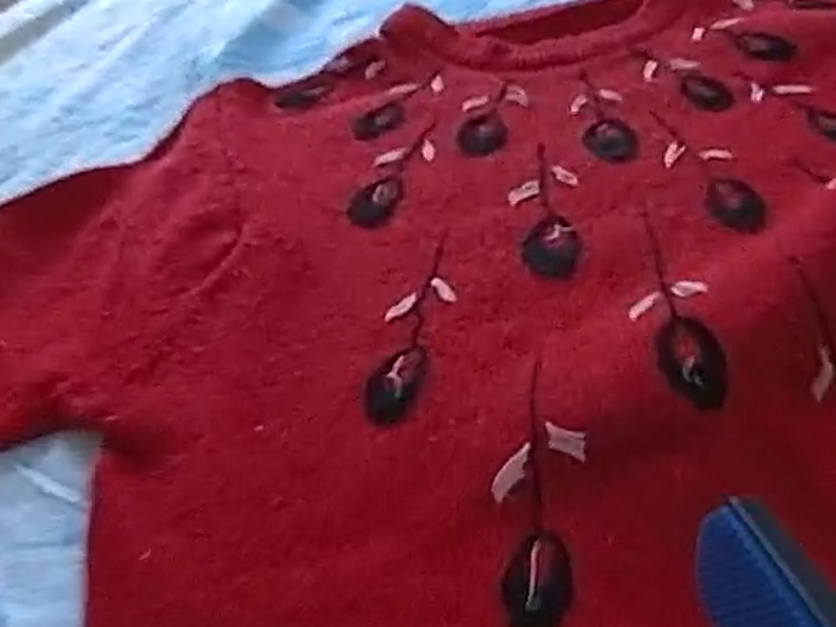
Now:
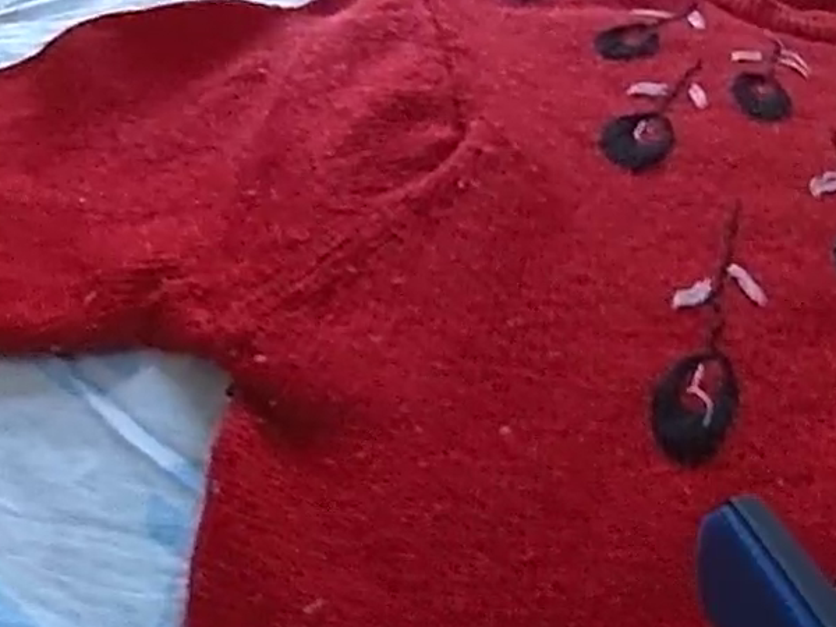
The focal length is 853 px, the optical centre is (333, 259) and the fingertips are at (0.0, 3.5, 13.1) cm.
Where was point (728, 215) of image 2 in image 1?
[437, 241]
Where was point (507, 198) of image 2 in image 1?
[269, 274]
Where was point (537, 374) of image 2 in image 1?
[286, 388]
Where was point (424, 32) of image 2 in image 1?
[216, 162]
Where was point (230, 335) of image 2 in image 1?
[94, 409]
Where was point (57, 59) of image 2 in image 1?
out of view
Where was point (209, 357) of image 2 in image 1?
[87, 426]
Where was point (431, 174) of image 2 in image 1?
[216, 271]
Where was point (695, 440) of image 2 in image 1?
[391, 408]
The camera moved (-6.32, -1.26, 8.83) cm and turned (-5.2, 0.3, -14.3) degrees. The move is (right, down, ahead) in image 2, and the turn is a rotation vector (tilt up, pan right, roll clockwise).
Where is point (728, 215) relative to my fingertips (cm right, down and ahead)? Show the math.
In image 1: (437, 241)
Lens distortion: too large to triangulate
Depth by eye ≈ 19.9 cm
Right of the camera ≈ 10.0 cm
Down from the camera ≈ -1.1 cm
From the fingertips = (right, down, depth) − fingertips = (10.0, -1.1, 19.9) − (0.0, 3.5, 13.1) = (10.0, -4.6, 6.8) cm
Would the fingertips close on that exact spot? no
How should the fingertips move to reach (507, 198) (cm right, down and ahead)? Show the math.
In image 1: (269, 274)
Lens distortion: small
Without the rotation = (269, 274) rotated by (5.2, -0.3, 14.3) degrees = (272, 180)
Parallax in x = 272 − 507 = -235 px
Pixels from centre = 272 − 333 = -61 px
Depth = (focal length × move right − pixels from centre × move ahead) ÷ parallax = (853 × (-6.32) − (-61) × 8.83) ÷ (-235) = (-5390.96 − (-538.63)) ÷ (-235) = -4852.33 ÷ (-235) = 20.6 cm
Right of the camera = (x − centre x) × depth ÷ focal length = (507 − 333) × 20.6 ÷ 853 = 4.2 cm
Down from the camera = (y − centre y) × depth ÷ focal length = (198 − 259) × 20.6 ÷ 853 = -1.5 cm
From the fingertips = (right, down, depth) − fingertips = (4.2, -1.5, 20.6) − (0.0, 3.5, 13.1) = (4.2, -5.0, 7.5) cm
Would the fingertips close on that exact spot? no
